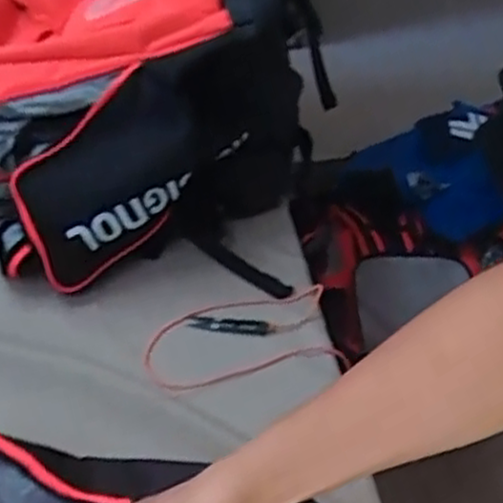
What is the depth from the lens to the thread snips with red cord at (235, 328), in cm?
89.1
